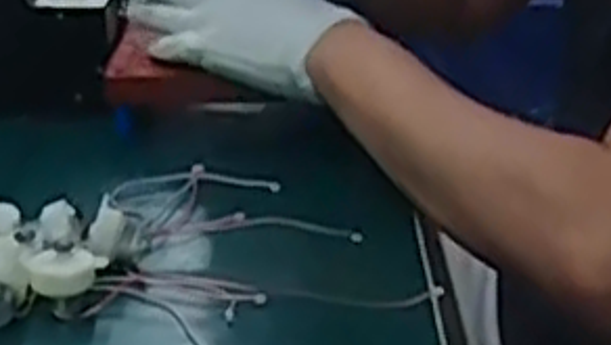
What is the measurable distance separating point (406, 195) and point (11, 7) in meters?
0.320

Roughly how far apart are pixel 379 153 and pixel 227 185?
0.105 meters

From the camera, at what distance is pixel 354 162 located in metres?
0.727

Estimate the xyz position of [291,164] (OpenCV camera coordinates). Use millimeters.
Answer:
(-8, -5, 755)

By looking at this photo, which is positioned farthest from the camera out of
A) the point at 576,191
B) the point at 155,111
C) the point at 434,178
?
the point at 155,111

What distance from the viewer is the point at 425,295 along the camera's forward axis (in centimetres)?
62.8

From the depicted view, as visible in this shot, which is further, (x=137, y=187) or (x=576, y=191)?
(x=137, y=187)

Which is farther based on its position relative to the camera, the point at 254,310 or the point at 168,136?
the point at 168,136

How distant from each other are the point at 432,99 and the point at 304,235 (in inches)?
4.04

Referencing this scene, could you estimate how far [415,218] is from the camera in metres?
0.687

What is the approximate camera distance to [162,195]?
75.1 centimetres

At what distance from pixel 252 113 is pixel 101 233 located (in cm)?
16.5

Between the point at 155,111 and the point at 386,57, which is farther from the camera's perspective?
the point at 155,111

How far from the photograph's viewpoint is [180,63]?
81.7 centimetres

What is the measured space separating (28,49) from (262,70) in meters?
0.186

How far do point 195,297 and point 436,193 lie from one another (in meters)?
0.138

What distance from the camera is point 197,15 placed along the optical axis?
81.8 centimetres

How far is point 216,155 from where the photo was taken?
788 mm

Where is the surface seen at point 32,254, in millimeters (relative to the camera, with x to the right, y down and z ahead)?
(-133, 40, 624)

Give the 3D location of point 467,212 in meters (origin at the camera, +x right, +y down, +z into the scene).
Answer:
(0.083, 0.020, 0.651)

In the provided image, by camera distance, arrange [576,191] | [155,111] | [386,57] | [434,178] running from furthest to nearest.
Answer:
1. [155,111]
2. [386,57]
3. [434,178]
4. [576,191]

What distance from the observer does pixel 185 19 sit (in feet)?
2.692

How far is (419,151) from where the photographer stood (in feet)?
2.246
